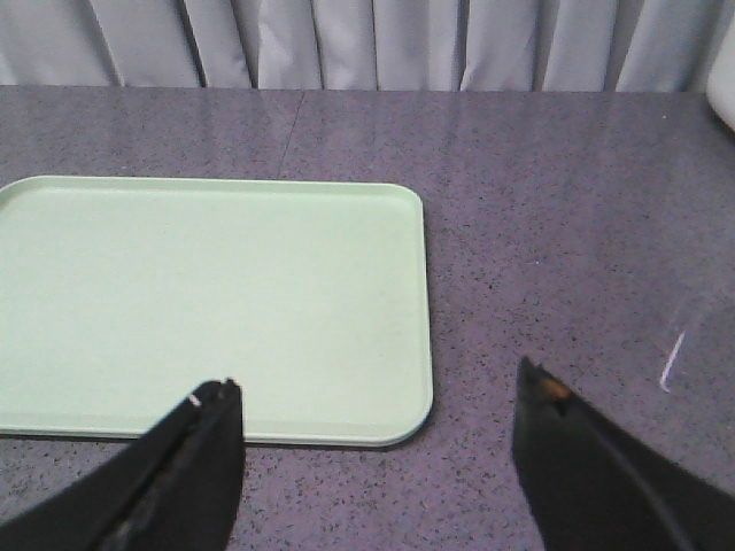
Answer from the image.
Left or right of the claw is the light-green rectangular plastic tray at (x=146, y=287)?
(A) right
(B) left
B
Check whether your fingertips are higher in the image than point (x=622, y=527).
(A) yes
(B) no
A
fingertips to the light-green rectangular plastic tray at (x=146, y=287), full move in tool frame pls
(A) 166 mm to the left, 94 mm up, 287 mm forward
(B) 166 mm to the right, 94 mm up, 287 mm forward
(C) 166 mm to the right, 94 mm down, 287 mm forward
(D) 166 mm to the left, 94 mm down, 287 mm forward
D
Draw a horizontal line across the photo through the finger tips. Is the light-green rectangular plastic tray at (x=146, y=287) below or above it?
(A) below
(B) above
B
